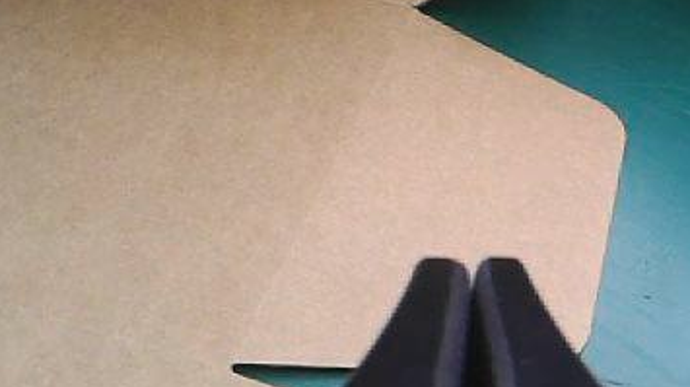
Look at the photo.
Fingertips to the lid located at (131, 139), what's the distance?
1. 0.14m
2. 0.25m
2.
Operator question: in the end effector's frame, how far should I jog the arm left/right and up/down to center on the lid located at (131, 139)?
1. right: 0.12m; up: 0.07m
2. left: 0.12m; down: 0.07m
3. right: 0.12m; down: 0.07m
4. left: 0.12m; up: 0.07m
2.
